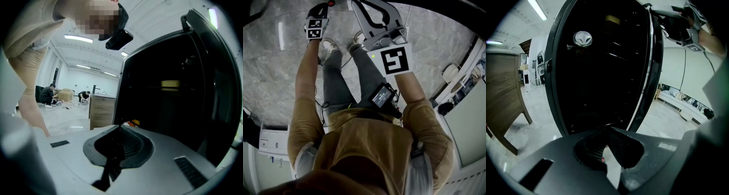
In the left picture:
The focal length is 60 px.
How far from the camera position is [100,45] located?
1922 mm

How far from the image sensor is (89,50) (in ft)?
7.156

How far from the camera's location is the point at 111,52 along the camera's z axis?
7.750ft
